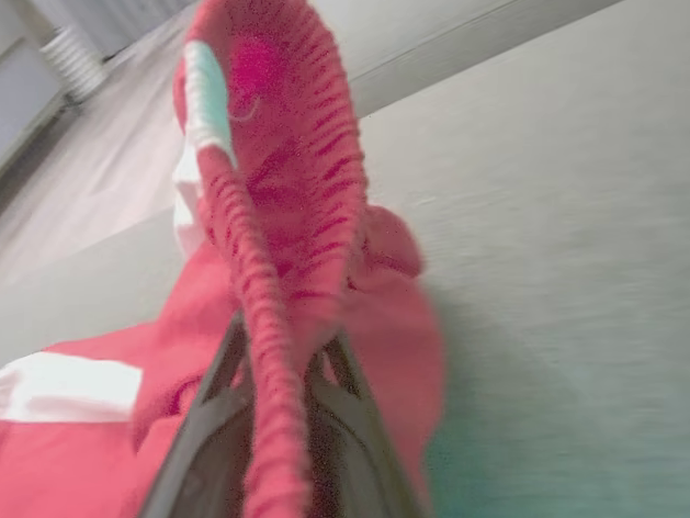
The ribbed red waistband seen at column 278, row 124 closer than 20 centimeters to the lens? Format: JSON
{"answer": true}
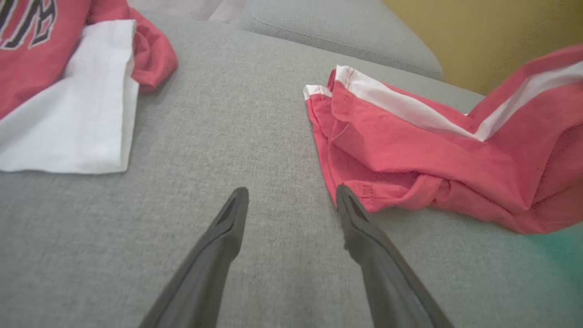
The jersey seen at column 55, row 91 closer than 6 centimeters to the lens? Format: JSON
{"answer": false}
